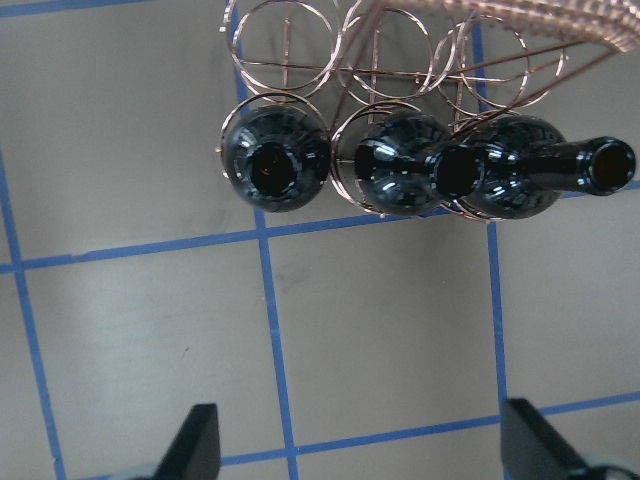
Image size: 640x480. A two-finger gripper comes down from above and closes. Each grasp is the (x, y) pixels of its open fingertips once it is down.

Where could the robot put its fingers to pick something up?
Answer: [[317, 56], [344, 73]]

